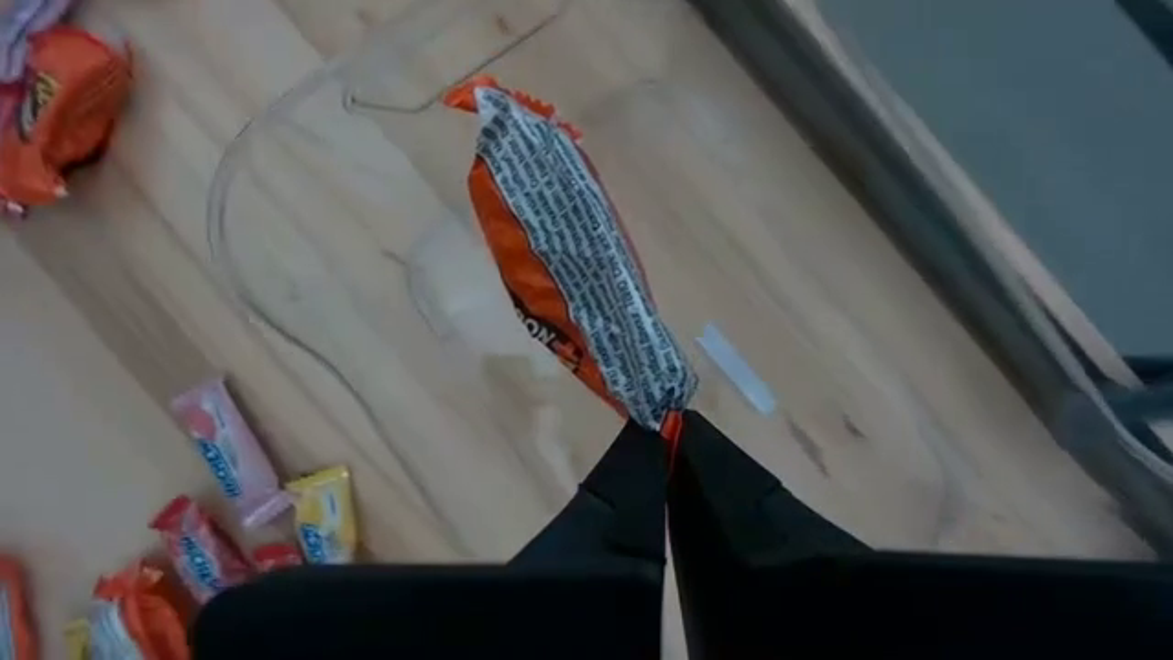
At its longest, the pink sweet measures roughly 6.1 cm.
In reality, the pink sweet is 2.1 cm wide.
The range from the camera to the pink sweet is 23.6 cm.
